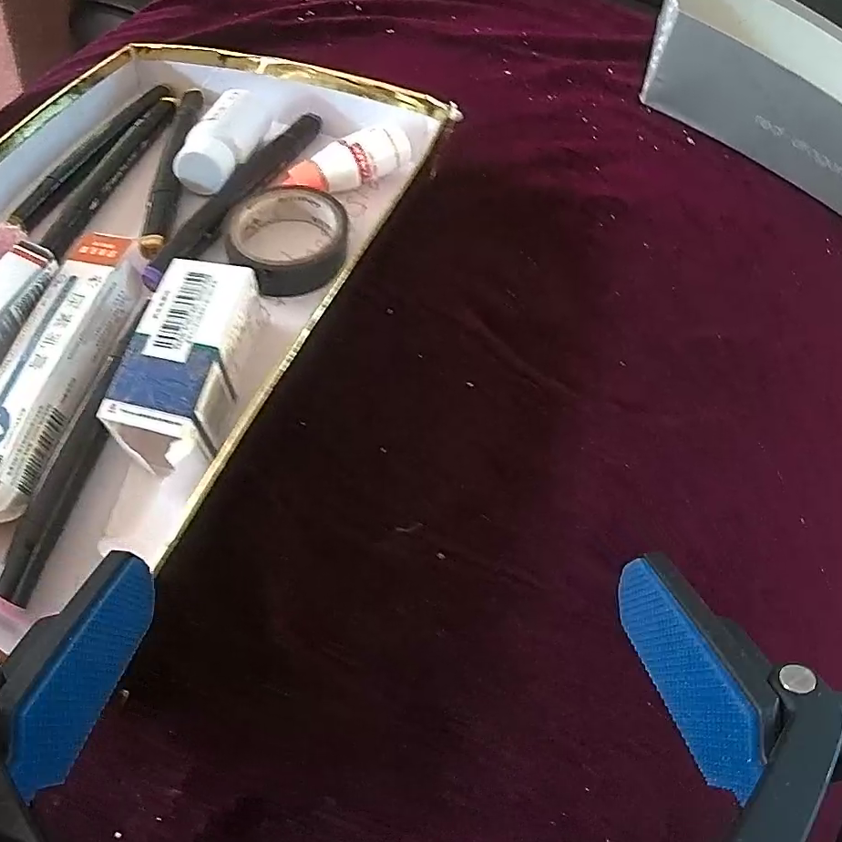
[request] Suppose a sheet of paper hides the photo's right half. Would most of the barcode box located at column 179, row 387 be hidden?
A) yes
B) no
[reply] B
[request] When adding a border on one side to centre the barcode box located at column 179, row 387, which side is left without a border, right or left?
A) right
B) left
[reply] A
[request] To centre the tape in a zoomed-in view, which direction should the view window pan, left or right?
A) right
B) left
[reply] B
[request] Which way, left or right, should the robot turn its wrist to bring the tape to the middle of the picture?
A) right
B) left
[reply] B
